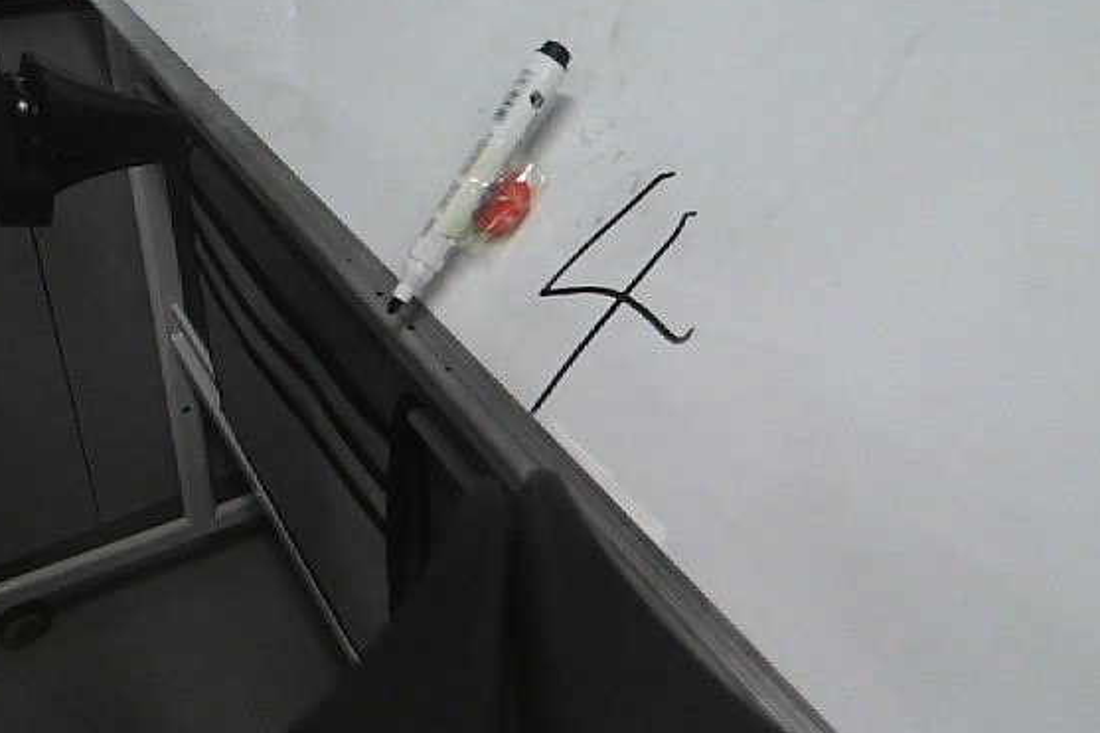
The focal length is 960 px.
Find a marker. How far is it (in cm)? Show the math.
Pixel: (530, 97)
Endpoints: (391, 313), (562, 46)
Size in the image = sqrt((562 - 391)**2 + (313 - 46)**2) = 317 px
True size ~ 13.2 cm
Depth = focal length * true size / size in the image = 960 * 13.2 / 317 = 40.0 cm
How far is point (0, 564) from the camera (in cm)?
124.6
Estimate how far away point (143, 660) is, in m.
1.25
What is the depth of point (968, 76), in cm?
31.0
